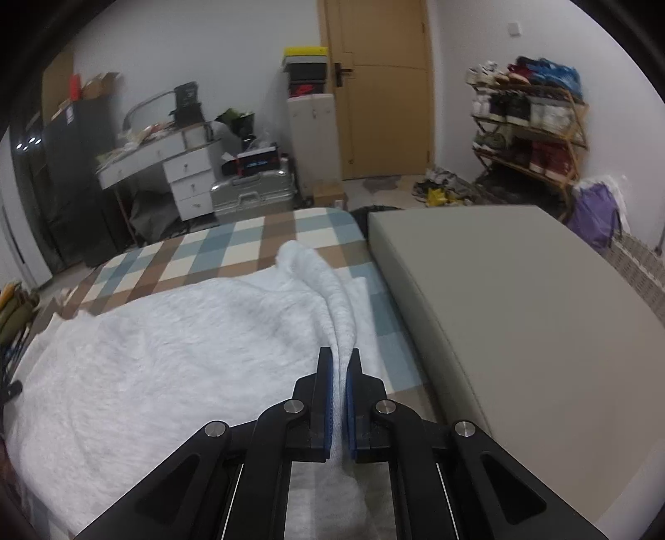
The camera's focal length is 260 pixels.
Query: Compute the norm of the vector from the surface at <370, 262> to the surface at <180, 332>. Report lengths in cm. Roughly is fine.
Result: Roughly 26 centimetres in a straight line.
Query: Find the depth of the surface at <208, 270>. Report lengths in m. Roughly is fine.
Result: Around 0.39 metres.
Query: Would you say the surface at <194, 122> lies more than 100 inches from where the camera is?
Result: No
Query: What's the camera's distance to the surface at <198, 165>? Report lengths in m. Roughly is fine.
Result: 1.33 metres.
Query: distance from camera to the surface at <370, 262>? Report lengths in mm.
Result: It's roughly 363 millimetres from the lens.
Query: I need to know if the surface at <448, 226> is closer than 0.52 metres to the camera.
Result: Yes
